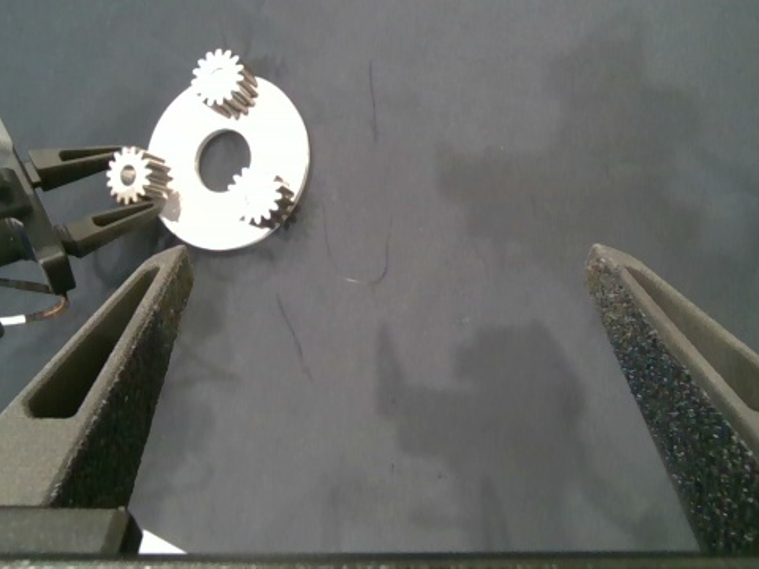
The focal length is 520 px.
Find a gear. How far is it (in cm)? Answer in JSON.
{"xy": [223, 84], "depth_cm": 36.7}
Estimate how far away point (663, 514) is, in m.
0.303
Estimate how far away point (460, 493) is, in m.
0.338
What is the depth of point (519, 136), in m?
0.339
